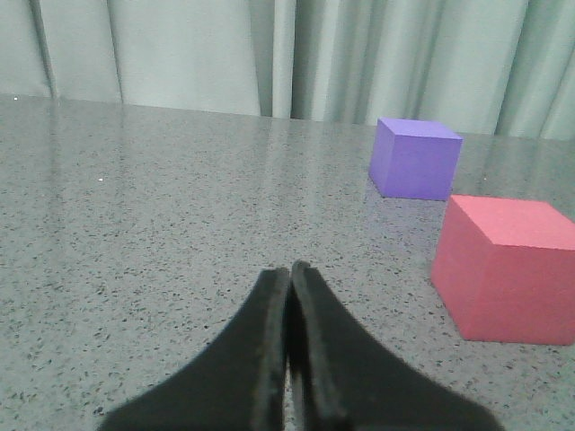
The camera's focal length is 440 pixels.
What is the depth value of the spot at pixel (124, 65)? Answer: 60.9cm
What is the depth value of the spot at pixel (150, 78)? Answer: 61.7cm
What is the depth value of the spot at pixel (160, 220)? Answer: 32.5cm
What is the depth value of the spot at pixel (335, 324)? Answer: 8.8cm
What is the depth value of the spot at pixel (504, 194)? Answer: 43.8cm
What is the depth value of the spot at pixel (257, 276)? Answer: 27.1cm
